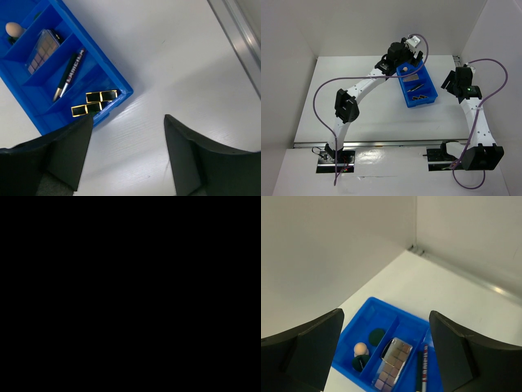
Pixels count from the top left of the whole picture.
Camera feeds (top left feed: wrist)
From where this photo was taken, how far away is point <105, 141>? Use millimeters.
The camera is 386 mm from point <105, 141>.
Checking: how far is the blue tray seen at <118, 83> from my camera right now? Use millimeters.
Close to 284 mm.
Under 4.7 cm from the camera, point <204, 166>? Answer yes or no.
No
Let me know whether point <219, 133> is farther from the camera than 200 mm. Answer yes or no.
Yes
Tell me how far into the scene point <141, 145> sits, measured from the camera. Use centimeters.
About 36.9 cm.
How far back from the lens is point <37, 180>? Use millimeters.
I'd estimate 71 mm.
